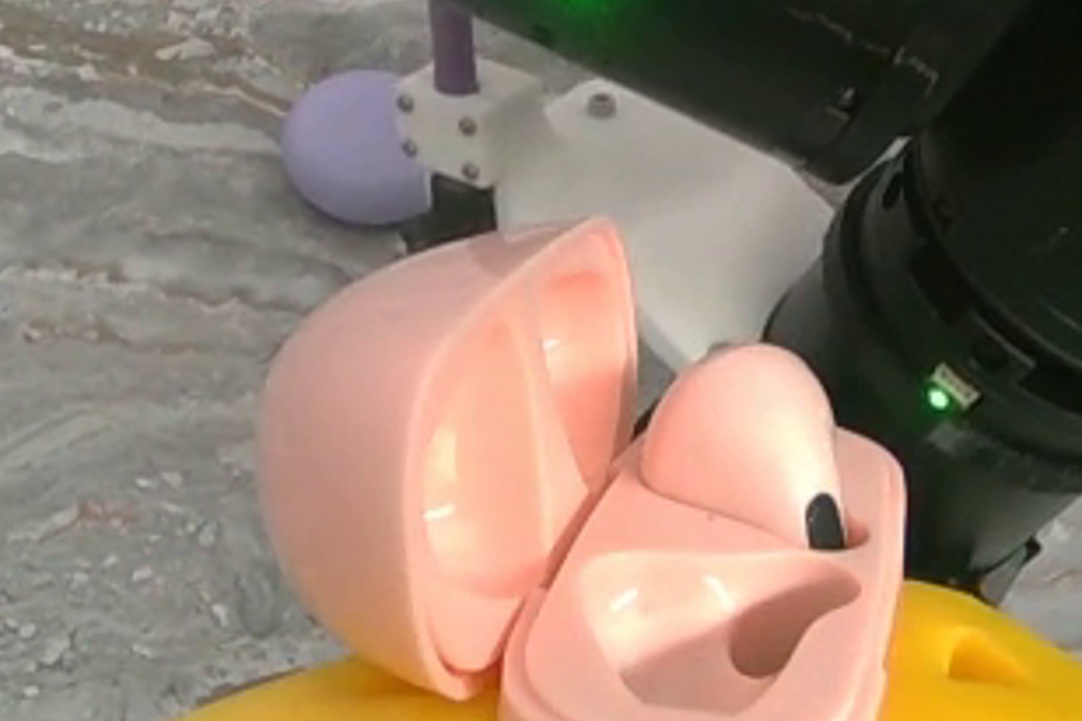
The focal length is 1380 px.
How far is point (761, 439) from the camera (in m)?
0.088
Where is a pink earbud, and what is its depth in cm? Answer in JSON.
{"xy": [744, 432], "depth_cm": 8.8}
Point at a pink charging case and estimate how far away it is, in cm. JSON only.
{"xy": [470, 523], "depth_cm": 7.6}
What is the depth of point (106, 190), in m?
0.369
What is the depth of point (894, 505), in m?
0.093
